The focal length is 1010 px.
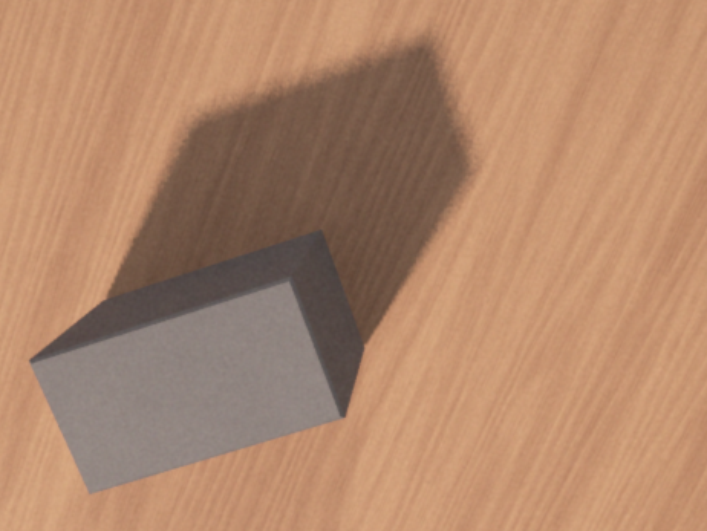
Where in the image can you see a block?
[204, 363]

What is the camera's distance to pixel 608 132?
0.237 meters

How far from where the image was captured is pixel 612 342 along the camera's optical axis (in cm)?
24.9

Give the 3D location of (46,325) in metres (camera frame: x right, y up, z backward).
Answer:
(-0.078, -0.015, -0.263)

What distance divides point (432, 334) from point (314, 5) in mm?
84

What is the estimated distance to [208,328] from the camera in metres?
0.208

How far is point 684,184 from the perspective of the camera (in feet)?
0.780

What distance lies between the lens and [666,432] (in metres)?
0.253

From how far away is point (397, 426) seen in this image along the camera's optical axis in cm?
26.0

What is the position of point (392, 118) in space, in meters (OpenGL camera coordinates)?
(0.009, 0.035, -0.241)

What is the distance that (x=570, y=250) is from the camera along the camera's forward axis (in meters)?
0.244

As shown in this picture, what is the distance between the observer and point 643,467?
0.840 feet

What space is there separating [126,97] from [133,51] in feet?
0.036
